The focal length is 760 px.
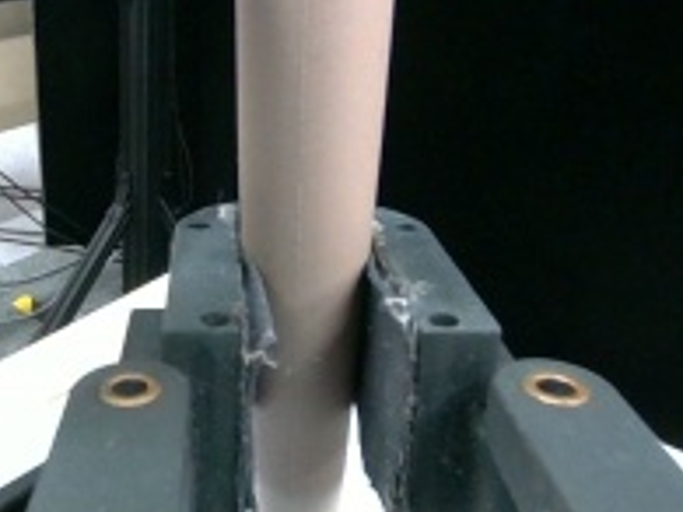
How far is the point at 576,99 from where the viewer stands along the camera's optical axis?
1.15 m

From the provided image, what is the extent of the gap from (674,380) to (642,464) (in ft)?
4.11

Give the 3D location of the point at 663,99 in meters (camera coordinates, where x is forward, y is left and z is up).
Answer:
(1.088, -0.431, 0.213)

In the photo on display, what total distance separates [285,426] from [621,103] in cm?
111.4

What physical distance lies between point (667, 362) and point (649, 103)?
1.279 feet

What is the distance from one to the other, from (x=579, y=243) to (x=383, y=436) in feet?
3.88

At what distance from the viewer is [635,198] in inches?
45.44

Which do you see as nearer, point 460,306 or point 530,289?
point 460,306

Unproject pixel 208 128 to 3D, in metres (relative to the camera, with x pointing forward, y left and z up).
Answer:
(1.534, 0.275, 0.263)

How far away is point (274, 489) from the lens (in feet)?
0.36

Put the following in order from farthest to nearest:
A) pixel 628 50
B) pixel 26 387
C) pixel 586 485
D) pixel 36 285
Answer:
pixel 36 285
pixel 628 50
pixel 26 387
pixel 586 485

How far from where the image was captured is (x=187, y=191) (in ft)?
5.32

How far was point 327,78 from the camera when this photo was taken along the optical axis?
0.08m

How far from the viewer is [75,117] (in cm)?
149.7

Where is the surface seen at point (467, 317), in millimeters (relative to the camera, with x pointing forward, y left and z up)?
(84, -13, -6)

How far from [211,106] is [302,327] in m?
1.47

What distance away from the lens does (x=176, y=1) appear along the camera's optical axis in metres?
1.42

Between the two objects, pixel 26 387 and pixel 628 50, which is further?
pixel 628 50

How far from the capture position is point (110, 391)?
0.225 ft

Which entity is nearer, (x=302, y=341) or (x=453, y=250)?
(x=302, y=341)

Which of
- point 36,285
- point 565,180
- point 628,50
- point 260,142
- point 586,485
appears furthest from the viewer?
point 36,285

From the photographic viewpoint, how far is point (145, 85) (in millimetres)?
1437

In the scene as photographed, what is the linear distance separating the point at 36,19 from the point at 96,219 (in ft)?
1.55
